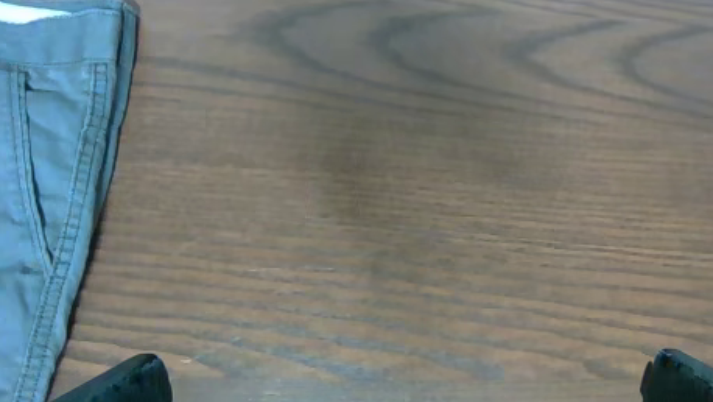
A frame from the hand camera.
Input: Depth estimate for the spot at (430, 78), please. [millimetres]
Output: 393 mm
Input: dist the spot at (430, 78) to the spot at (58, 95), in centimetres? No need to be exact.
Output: 26 cm
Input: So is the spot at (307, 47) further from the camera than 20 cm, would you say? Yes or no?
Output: yes
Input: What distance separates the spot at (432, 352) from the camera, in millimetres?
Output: 336 mm
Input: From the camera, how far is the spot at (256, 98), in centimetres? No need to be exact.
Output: 39 cm
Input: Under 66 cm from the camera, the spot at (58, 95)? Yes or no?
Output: yes
